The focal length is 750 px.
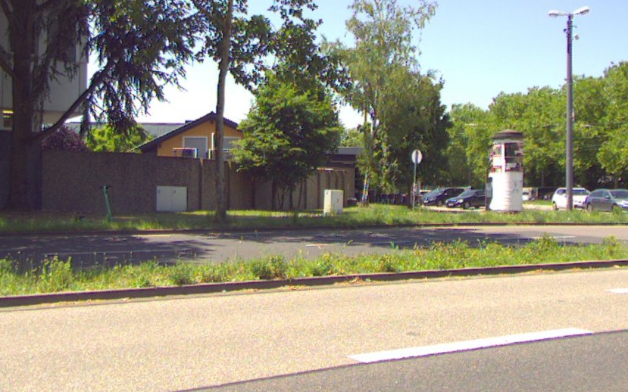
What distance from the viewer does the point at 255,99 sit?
35.4m

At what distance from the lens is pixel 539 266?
1310 cm

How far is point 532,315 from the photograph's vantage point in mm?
8401

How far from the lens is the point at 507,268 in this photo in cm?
1270

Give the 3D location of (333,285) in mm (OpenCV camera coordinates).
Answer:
(218, 1126, 10004)

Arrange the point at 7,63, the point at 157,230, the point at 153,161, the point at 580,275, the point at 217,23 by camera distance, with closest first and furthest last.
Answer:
the point at 580,275 → the point at 157,230 → the point at 217,23 → the point at 7,63 → the point at 153,161

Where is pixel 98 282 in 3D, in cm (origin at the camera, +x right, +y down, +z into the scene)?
(-258, 100, 869)

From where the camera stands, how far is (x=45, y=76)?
26.9 meters

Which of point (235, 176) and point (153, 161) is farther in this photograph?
point (235, 176)

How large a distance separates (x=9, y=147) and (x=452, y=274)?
696 inches

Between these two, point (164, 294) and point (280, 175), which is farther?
point (280, 175)

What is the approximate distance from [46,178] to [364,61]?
857 inches

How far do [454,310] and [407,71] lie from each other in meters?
35.1

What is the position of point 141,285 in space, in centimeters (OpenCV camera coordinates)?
(-211, 105, 889)

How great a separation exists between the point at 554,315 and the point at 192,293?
13.1 ft

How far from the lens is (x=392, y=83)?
1665 inches

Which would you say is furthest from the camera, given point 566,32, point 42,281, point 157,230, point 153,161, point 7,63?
point 566,32

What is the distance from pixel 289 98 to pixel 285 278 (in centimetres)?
2466

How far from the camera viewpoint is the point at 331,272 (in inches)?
423

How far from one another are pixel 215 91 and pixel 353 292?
11.9m

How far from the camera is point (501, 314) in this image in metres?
8.38

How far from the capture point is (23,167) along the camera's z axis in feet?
79.4

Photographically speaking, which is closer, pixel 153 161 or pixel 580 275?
pixel 580 275
